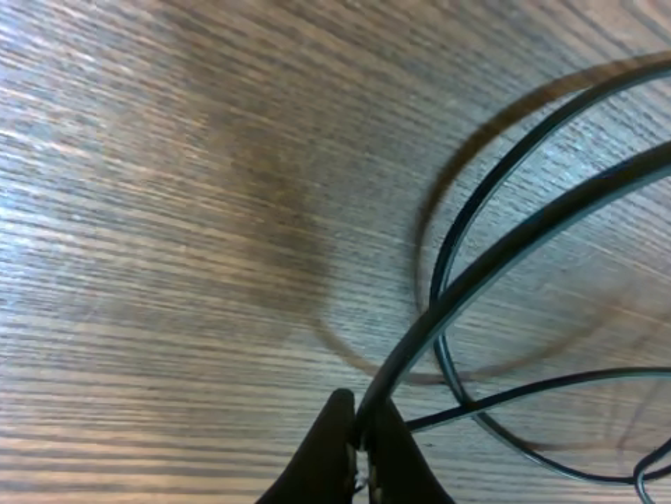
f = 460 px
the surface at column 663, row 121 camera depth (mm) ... 102
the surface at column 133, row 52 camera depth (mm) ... 70
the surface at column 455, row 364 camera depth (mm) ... 128
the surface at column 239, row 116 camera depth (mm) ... 79
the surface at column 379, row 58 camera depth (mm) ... 79
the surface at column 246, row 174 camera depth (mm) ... 84
